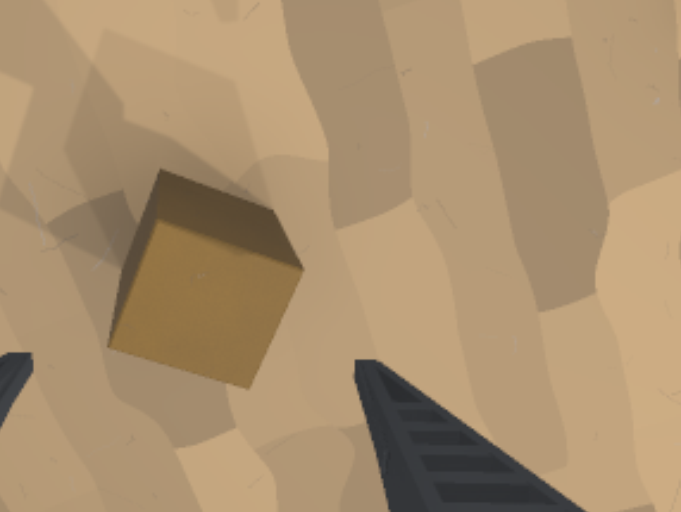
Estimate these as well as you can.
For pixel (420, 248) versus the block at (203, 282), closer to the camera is the block at (203, 282).
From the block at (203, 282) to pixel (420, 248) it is 91 millimeters.
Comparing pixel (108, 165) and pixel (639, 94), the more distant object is pixel (639, 94).
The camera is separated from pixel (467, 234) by 224 millimeters.
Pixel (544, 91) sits 212 millimeters from the camera.
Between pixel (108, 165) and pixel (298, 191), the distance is 59 millimeters.
